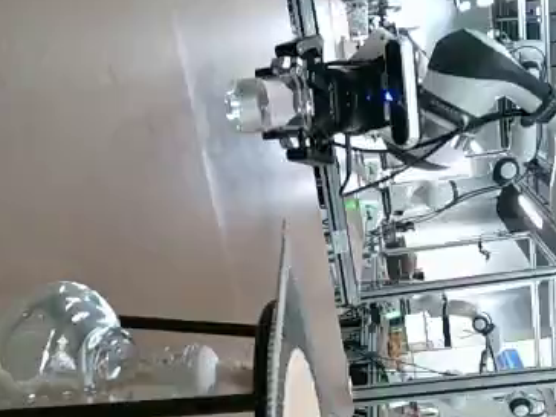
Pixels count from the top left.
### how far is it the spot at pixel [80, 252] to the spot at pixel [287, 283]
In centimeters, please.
about 14.8 centimeters

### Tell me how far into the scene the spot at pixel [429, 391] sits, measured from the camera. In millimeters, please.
about 1432 millimeters

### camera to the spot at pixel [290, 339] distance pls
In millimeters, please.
about 208 millimeters

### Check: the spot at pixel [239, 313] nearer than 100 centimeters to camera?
yep

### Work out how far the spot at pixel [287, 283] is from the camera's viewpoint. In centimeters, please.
about 22.9 centimeters

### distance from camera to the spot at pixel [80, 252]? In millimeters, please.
about 328 millimeters

